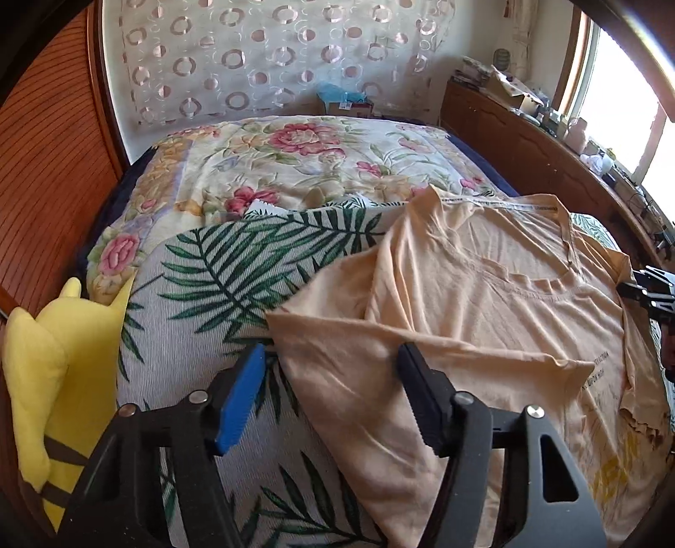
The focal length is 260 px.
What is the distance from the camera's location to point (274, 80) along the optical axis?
125.0cm

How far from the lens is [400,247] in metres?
0.150

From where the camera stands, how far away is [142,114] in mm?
1099

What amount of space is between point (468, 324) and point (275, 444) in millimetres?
119

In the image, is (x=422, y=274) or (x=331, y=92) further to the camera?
(x=331, y=92)

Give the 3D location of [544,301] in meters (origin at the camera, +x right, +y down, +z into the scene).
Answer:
(0.164, 0.013, 0.150)

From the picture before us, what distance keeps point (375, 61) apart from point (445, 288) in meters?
1.859

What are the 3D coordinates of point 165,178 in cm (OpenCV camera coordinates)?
(-47.8, -30.7, 59.9)

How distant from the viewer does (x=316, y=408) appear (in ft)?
0.329

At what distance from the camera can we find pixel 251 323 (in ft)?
0.431

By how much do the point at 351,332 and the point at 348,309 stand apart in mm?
13

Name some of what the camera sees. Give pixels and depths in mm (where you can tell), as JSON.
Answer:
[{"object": "yellow plush toy", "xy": [55, 358]}, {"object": "wooden cabinet", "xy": [527, 139], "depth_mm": 996}, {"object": "floral blanket", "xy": [295, 160], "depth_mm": 727}, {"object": "bright window", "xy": [625, 97]}, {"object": "peach T-shirt", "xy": [485, 304], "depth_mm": 144}, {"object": "slatted wooden wardrobe", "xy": [55, 169]}]

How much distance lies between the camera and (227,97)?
1248 mm

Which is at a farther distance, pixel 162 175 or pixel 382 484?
pixel 162 175

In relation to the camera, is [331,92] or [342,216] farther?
[331,92]

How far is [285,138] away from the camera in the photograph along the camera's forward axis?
83.3 cm

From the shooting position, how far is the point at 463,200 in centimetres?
20.4

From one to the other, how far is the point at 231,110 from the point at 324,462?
6.034ft
